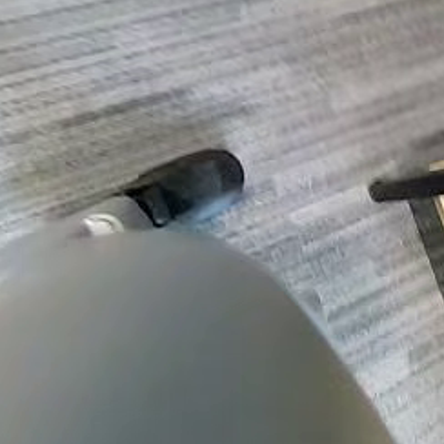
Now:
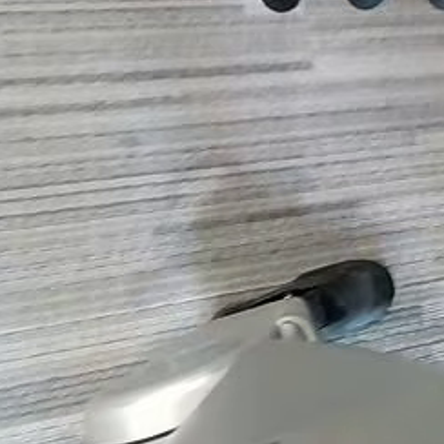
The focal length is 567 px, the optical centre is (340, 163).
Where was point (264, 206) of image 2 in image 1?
[80, 108]
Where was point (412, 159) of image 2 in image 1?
[237, 32]
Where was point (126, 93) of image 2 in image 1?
out of view
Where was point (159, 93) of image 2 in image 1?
out of view
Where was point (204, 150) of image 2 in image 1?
out of view
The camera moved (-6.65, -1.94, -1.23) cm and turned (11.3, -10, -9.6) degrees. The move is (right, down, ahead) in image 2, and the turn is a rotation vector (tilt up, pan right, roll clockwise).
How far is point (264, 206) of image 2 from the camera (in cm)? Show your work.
Match in image 1: (80, 108)
Lens distortion: small
Without the rotation = (80, 108) rotated by (-11.3, 10, 9.6) degrees = (196, 188)
Disparity in x = 196 - 264 = -68 px
Pixels from centre = 196 - 340 = -144 px
Depth = (focal length * move right - pixels from centre * move ahead) / disparity = (567 * (-6.65) - (-144) * (-1.23)) / (-68) = (-3770.55 - 177.12) / (-68) = -3947.67 / (-68) = 58.1 cm
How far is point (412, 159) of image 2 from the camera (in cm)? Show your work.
Match in image 1: (237, 32)
Lens distortion: small
Without the rotation = (237, 32) rotated by (-11.3, 10, 9.6) degrees = (351, 140)
Disparity in x = 351 - 412 = -61 px
Pixels from centre = 351 - 340 = 11 px
Depth = (focal length * move right - pixels from centre * move ahead) / disparity = (567 * (-6.65) - 11 * (-1.23)) / (-61) = (-3770.55 - (-13.53)) / (-61) = -3757.02 / (-61) = 61.6 cm
